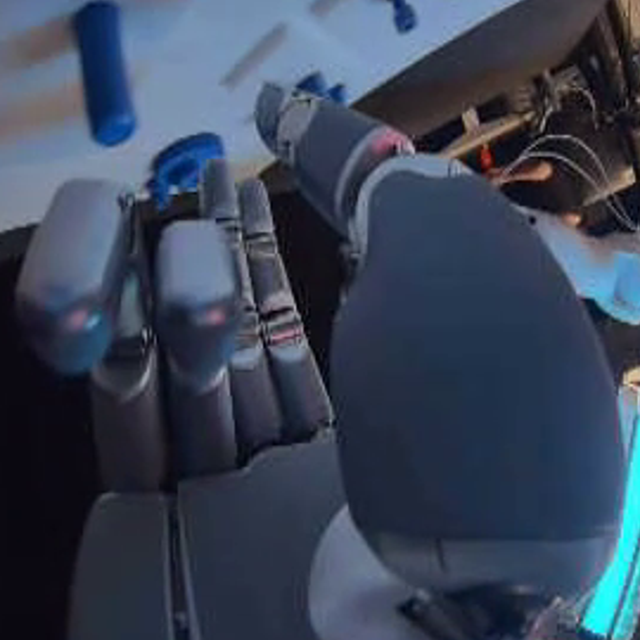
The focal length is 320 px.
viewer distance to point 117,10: 2.9 inches.
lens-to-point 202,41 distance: 5.0 inches.
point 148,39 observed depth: 4.3 inches.
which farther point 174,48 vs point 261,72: Point 261,72.
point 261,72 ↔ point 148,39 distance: 3.2 inches.
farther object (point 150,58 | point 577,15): Point 577,15.
